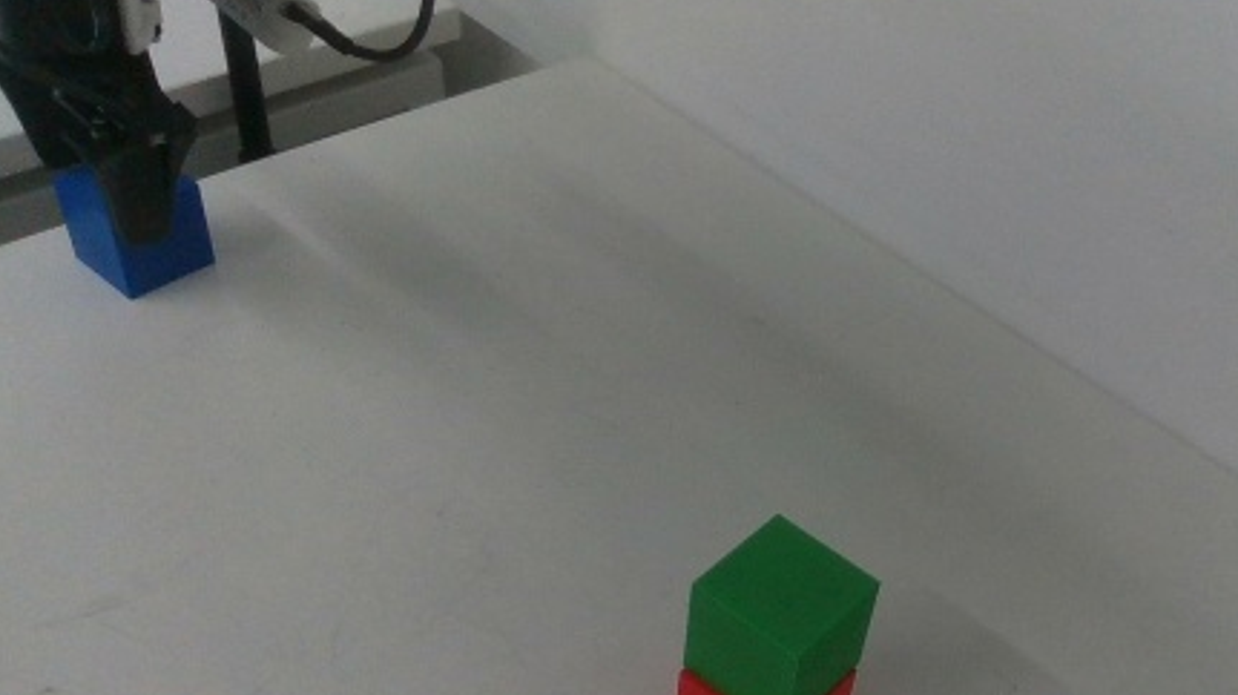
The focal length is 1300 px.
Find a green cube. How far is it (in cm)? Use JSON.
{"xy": [782, 601], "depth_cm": 47.0}
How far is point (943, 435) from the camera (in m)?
0.708
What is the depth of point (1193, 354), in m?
0.704
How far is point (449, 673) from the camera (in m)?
0.559
